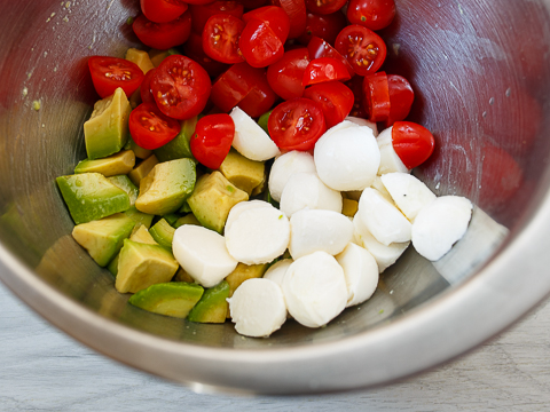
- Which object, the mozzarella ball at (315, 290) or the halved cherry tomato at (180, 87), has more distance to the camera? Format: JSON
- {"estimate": "halved cherry tomato"}
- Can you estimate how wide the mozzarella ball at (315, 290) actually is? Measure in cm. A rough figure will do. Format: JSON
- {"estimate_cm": 2}
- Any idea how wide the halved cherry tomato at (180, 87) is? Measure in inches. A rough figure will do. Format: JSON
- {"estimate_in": 1}
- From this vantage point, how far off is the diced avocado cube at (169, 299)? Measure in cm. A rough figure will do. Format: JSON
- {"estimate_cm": 24}
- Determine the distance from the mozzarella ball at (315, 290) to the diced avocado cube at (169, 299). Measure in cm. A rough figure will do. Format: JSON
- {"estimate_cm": 5}
